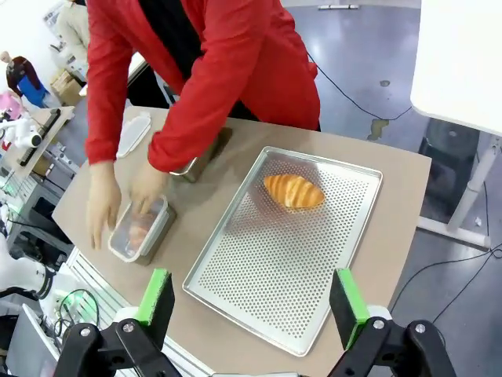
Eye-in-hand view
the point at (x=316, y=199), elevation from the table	1in
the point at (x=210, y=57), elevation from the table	12in
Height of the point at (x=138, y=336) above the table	18in
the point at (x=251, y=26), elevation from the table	13in
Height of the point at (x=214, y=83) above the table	11in
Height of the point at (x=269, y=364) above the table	0in
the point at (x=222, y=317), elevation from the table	0in
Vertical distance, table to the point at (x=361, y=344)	17in
